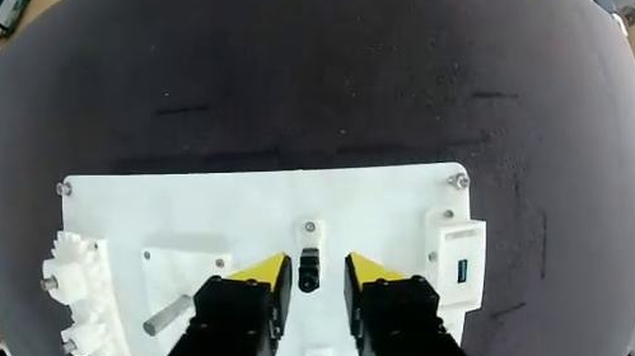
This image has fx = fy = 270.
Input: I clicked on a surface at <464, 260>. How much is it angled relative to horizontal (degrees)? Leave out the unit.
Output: 2
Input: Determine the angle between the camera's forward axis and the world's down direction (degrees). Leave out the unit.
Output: 3
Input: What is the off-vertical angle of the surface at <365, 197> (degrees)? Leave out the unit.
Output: 89
